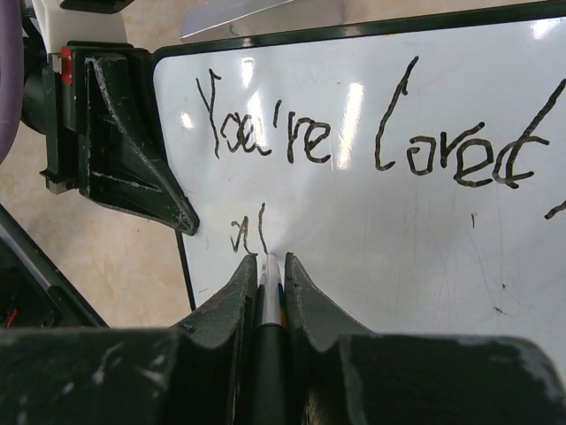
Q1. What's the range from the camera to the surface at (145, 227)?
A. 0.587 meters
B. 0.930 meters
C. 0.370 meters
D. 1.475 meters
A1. C

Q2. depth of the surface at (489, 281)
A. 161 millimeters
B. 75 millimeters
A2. A

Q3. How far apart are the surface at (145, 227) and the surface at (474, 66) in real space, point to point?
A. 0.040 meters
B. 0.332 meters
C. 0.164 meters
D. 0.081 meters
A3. B

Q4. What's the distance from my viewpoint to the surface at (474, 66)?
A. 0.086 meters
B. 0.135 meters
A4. B

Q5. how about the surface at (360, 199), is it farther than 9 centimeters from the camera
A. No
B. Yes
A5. B

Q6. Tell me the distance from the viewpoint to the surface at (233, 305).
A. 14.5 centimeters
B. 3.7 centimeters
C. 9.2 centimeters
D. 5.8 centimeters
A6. C

